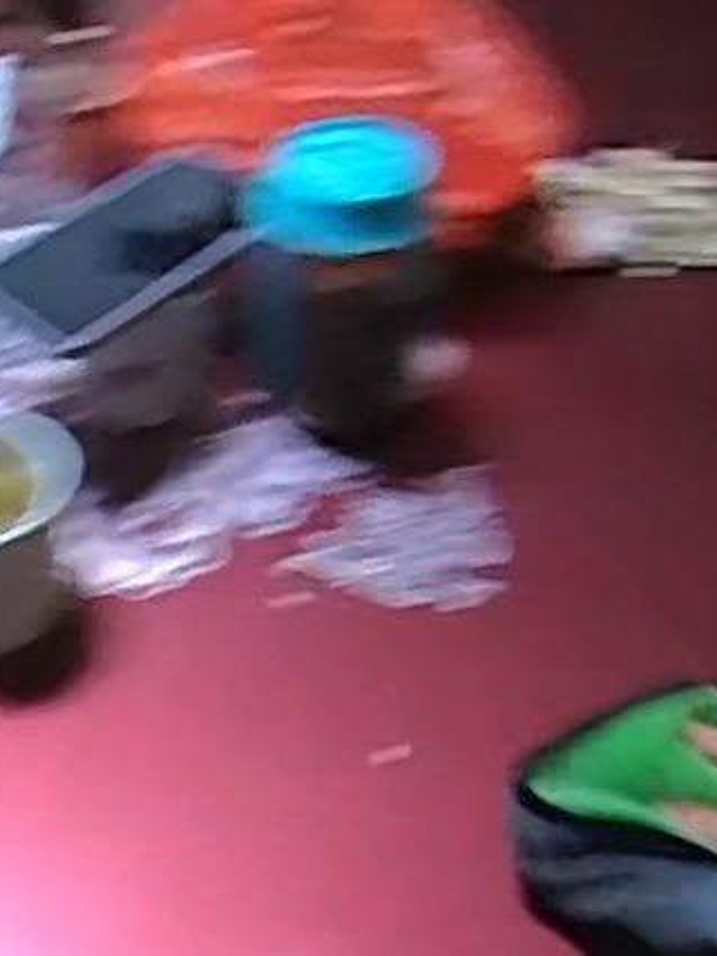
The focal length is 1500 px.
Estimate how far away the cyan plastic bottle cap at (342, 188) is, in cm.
69.8
